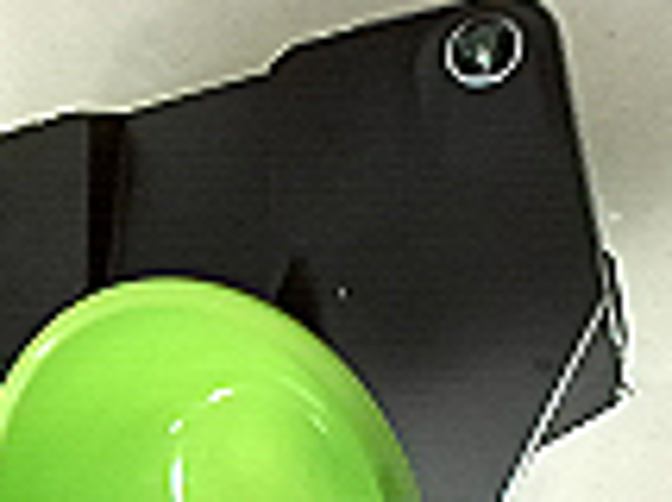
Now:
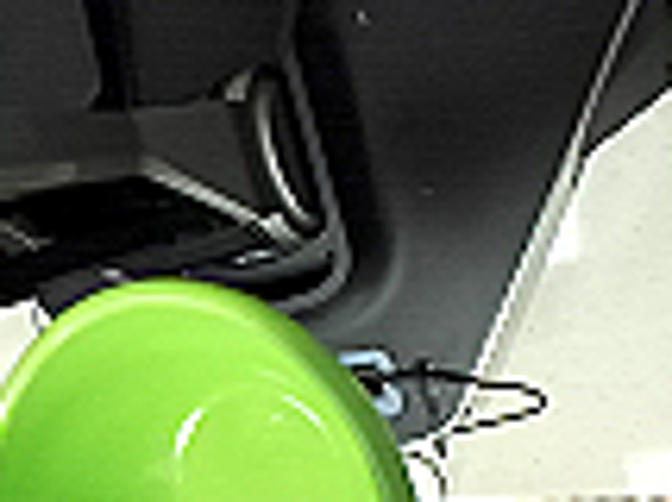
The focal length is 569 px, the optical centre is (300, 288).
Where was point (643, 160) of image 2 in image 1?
[589, 440]
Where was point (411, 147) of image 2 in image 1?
hidden
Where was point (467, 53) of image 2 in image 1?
[434, 348]
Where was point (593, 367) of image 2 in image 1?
out of view
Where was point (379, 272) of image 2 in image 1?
out of view
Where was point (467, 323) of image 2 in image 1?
out of view
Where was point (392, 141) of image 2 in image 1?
hidden
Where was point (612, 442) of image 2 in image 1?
out of view
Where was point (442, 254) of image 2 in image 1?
out of view
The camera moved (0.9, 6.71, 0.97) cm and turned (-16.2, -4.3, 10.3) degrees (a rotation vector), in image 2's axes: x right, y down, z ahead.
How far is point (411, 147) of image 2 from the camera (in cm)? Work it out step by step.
Match in image 1: hidden, so can't triangulate
Depth by eye ~ 39.1 cm
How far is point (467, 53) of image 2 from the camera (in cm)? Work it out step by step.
Match in image 1: (434, 348)
Lens distortion: small
Without the rotation = (434, 348) rotated by (16.2, 4.3, -10.3) degrees = (477, 156)
Parallax in y = 156 - 53 = 103 px
Pixels from centre = 156 - 288 = -132 px
Depth = (focal length * move down - pixels from centre * move ahead) / parallax = (569 * 6.71 - (-132) * 0.97) / 103 = (3817.99 - (-128.04)) / 103 = 3946.03 / 103 = 38.3 cm
